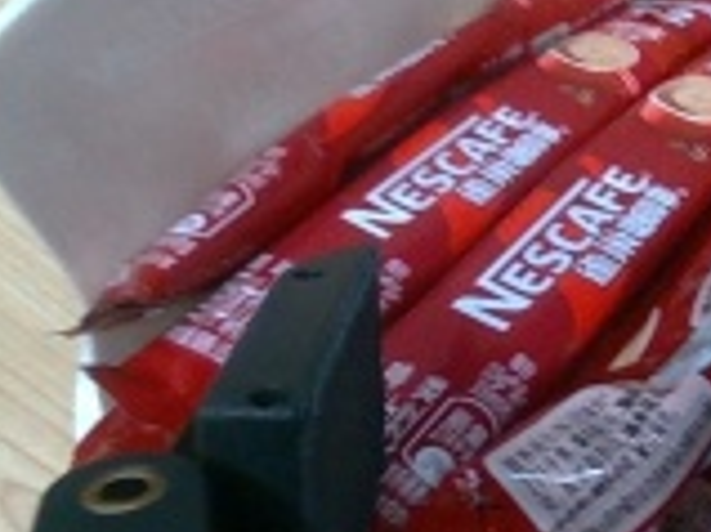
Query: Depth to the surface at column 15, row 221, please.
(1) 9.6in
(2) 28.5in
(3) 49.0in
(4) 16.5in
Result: (1)
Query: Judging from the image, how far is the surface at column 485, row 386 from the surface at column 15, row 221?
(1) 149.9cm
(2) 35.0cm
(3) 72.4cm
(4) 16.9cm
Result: (4)
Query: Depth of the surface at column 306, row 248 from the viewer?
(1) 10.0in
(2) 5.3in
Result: (2)
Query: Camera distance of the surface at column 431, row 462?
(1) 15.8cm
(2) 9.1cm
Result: (2)
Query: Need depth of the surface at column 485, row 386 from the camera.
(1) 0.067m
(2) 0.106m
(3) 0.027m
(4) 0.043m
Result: (2)
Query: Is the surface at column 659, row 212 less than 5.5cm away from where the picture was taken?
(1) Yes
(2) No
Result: (2)
